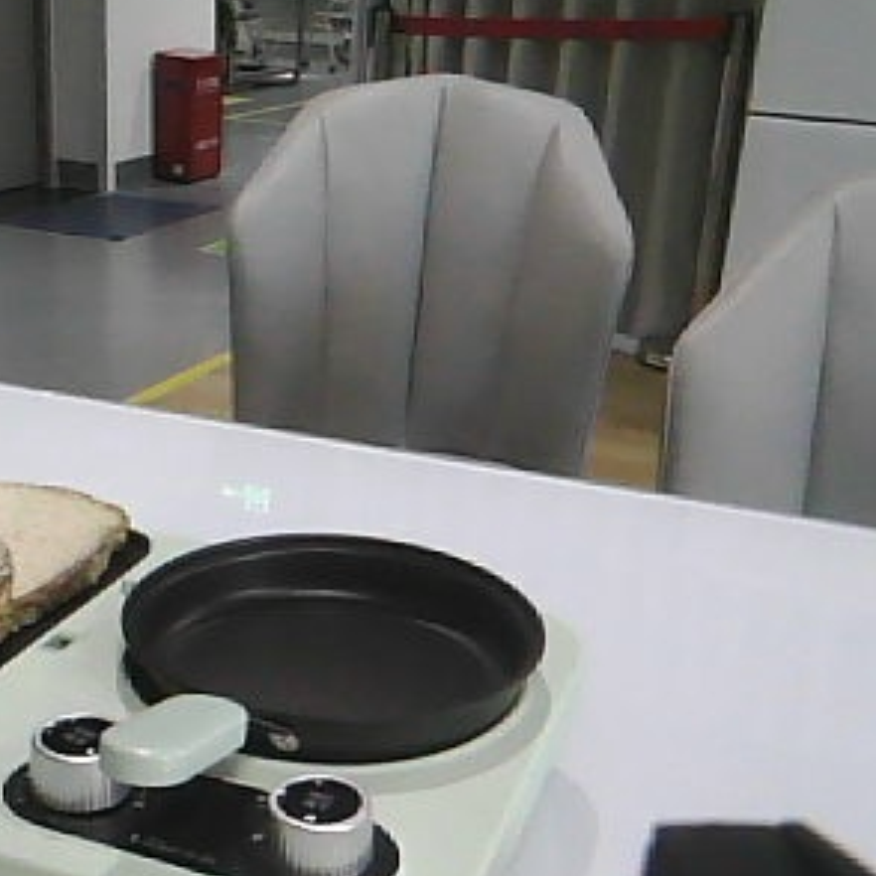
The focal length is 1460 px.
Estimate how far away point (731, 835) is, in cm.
10.2
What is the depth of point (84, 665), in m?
0.562
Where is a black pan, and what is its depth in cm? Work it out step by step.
Location: (365, 648)
Edge pixels: (126, 648), (543, 648)
Span in the image = 543 − 126 = 417 px
Actual span ≈ 15.5 cm
Distance from the camera = focal length × actual span ÷ span in the image = 1460 × 15.5 ÷ 417 = 54.3 cm
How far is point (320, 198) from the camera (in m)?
1.792
